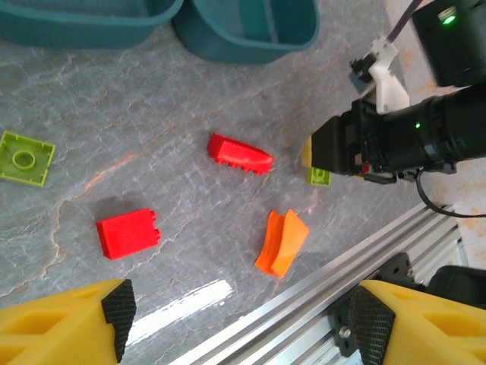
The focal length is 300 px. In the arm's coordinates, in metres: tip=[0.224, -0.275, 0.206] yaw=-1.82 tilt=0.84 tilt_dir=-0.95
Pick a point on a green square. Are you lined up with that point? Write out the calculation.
Green square: pixel (24, 157)
Spot straight below the gripper: (120, 256)
Offset right in the picture ≈ -0.067 m
Offset up in the picture ≈ 0.072 m
Picture right, in the arm's axes = (cos(yaw), sin(yaw)) = (cos(-1.82), sin(-1.82)) = (-0.247, -0.969)
Picture up, in the arm's axes = (-sin(yaw), cos(yaw)) = (0.969, -0.247)
Move = offset right × picture right + offset up × picture up = -0.067 × (-0.247, -0.969) + 0.072 × (0.969, -0.247) = (0.086, 0.047) m
New position = tip + move = (0.224, -0.275) + (0.086, 0.047) = (0.310, -0.228) m
Distance to move = √(0.086² + 0.047²) = 0.098 m
Lined up (within 0.02 m)? 0.098 ≥ 0.02, so no
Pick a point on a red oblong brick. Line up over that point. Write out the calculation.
Red oblong brick: pixel (239, 152)
Spot straight below the gripper: (120, 256)
Offset right in the picture ≈ 0.107 m
Offset up in the picture ≈ 0.095 m
Picture right, in the arm's axes = (cos(yaw), sin(yaw)) = (cos(-1.82), sin(-1.82)) = (-0.247, -0.969)
Picture up, in the arm's axes = (-sin(yaw), cos(yaw)) = (0.969, -0.247)
Move = offset right × picture right + offset up × picture up = 0.107 × (-0.247, -0.969) + 0.095 × (0.969, -0.247) = (0.066, -0.127) m
New position = tip + move = (0.224, -0.275) + (0.066, -0.127) = (0.290, -0.402) m
Distance to move = √(0.066² + (-0.127)²) = 0.143 m
Lined up already (within 0.02 m)? 0.143 ≥ 0.02, so no
